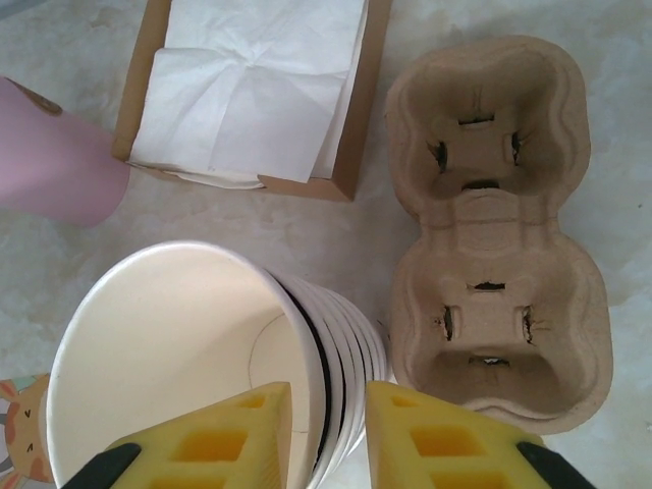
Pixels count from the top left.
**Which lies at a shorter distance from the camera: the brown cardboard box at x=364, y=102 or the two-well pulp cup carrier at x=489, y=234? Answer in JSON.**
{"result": "two-well pulp cup carrier"}

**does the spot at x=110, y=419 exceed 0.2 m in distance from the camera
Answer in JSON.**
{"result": false}

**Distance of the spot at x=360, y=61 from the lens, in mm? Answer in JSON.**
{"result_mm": 290}

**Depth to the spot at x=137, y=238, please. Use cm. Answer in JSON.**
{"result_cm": 39.2}

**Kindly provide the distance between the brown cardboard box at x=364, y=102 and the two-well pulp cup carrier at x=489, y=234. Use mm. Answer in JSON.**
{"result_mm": 156}

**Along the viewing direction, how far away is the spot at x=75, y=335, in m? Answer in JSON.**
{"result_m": 0.124}

